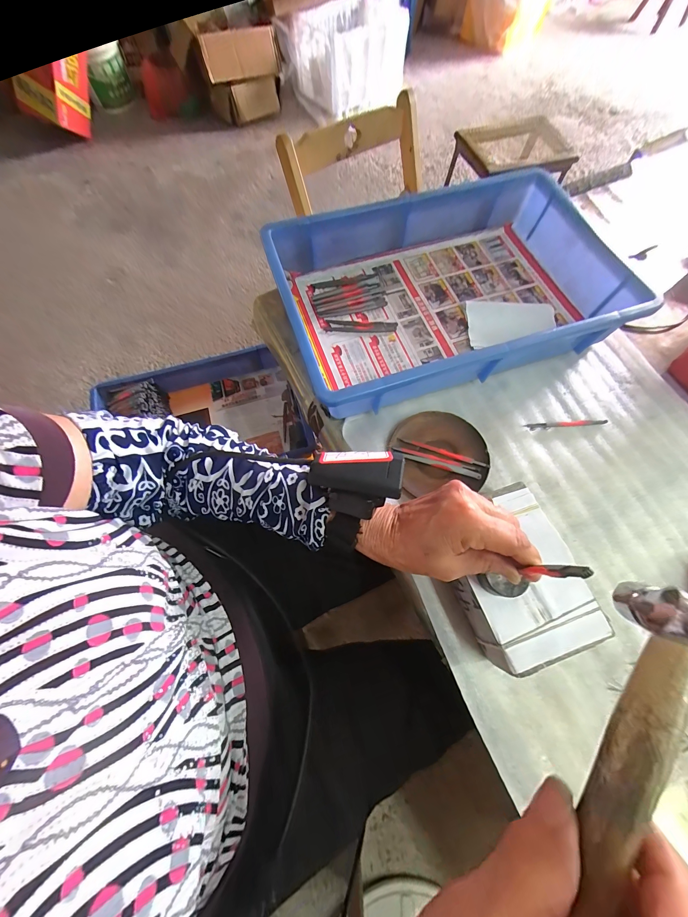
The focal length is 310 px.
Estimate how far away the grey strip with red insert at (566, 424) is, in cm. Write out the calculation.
Edge pixels: (524, 427), (608, 420)
Real size ≈ 10.7 cm
Size in the image = sqrt((608 - 524)^2 + (427 - 420)^2) = 84 px
Distance = focal length * real size / size in the image = 310 * 10.7 / 84 = 39.5 cm
